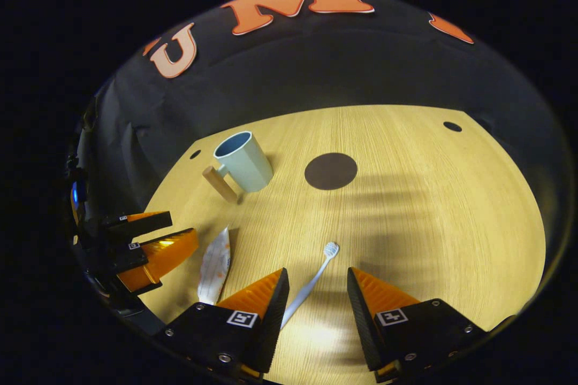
* **the dark round coaster at pixel (331, 171) breadth (inches):** 3.6
* **more distant: the white toothpaste tube at pixel (214, 264) or the dark round coaster at pixel (331, 171):** dark round coaster
* **line length the white toothpaste tube at pixel (214, 264) to the white toothbrush at pixel (309, 283) (inches):** 5.3
